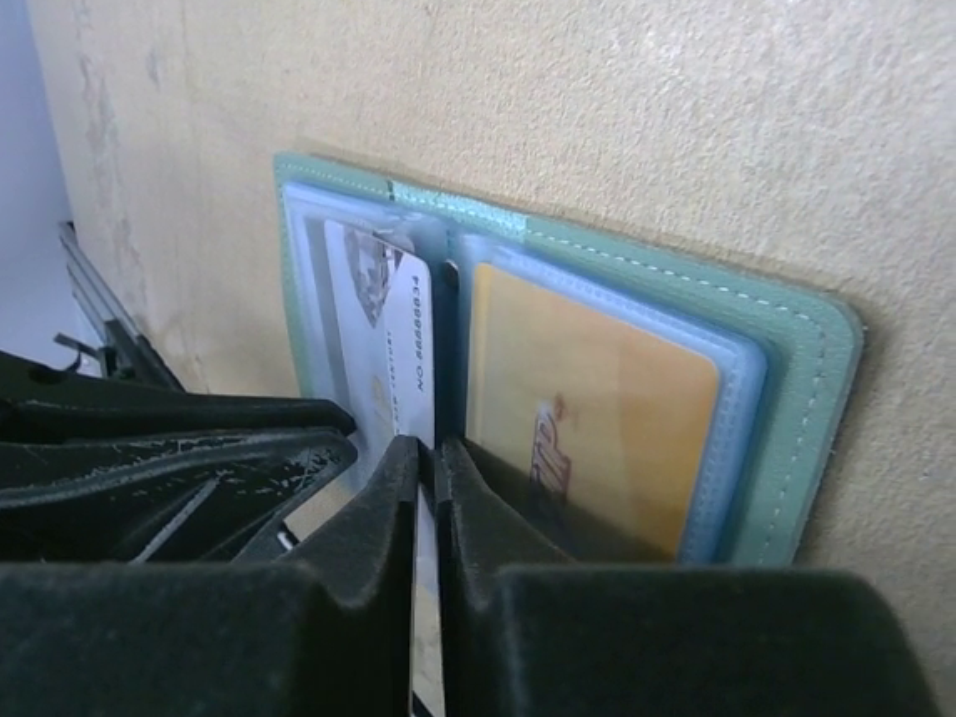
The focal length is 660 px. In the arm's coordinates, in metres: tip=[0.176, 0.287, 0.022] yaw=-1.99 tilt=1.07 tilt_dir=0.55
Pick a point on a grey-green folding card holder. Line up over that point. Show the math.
Grey-green folding card holder: at (809, 335)
Spot straight below the gripper: (471, 434)
Offset right in the picture ≈ 0.072 m
Offset up in the picture ≈ 0.043 m
Picture right, in the arm's axes = (cos(yaw), sin(yaw)) = (cos(-1.99), sin(-1.99)) = (-0.407, -0.913)
Picture up, in the arm's axes = (-sin(yaw), cos(yaw)) = (0.913, -0.407)
Move = offset right · picture right + offset up · picture up = 0.072 · (-0.407, -0.913) + 0.043 · (0.913, -0.407) = (0.010, -0.083) m
New position = tip + move = (0.176, 0.287) + (0.010, -0.083) = (0.186, 0.204) m
Distance to move = √(0.010² + (-0.083)²) = 0.084 m
Already lined up (within 0.02 m)? 0.084 ≥ 0.02, so no
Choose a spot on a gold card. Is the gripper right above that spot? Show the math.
Gold card: at (590, 410)
Spot straight below the gripper: (471, 434)
Offset right in the picture ≈ 0.042 m
Offset up in the picture ≈ 0.023 m
Picture right, in the arm's axes = (cos(yaw), sin(yaw)) = (cos(-1.99), sin(-1.99)) = (-0.407, -0.913)
Picture up, in the arm's axes = (-sin(yaw), cos(yaw)) = (0.913, -0.407)
Move = offset right · picture right + offset up · picture up = 0.042 · (-0.407, -0.913) + 0.023 · (0.913, -0.407) = (0.004, -0.048) m
New position = tip + move = (0.176, 0.287) + (0.004, -0.048) = (0.180, 0.239) m
Distance to move = √(0.004² + (-0.048)²) = 0.048 m
Lined up (within 0.02 m)? 0.048 ≥ 0.02, so no
